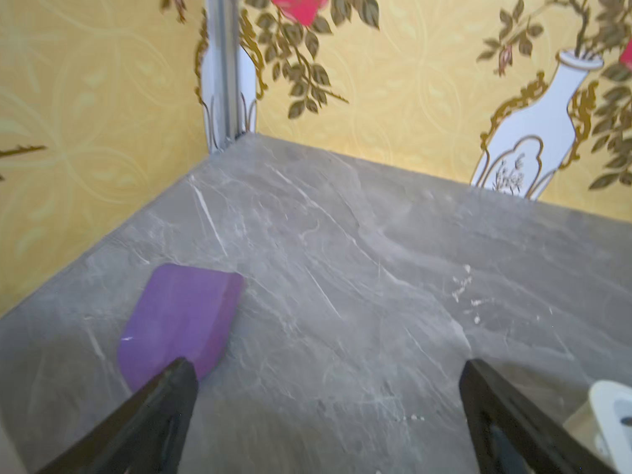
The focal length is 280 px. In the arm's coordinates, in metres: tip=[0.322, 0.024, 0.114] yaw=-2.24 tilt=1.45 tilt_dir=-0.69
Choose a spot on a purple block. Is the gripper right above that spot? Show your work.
Purple block: pixel (180, 320)
Going straight down, the gripper lands: below the image
Gap right in the image ≈ -0.096 m
Gap up in the image ≈ 0.084 m
Image right, in the arm's axes = (cos(yaw), sin(yaw)) = (cos(-2.24), sin(-2.24)) = (-0.620, -0.784)
Image up, in the arm's axes = (-sin(yaw), cos(yaw)) = (0.784, -0.620)
Move = gap right · image right + gap up · image up = -0.096 · (-0.620, -0.784) + 0.084 · (0.784, -0.620) = (0.125, 0.023) m
New position = tip + move = (0.322, 0.024) + (0.125, 0.023) = (0.447, 0.047) m
Distance to move = √(0.125² + 0.023²) = 0.127 m
Lined up (within 0.02 m)? 0.127 ≥ 0.02, so no
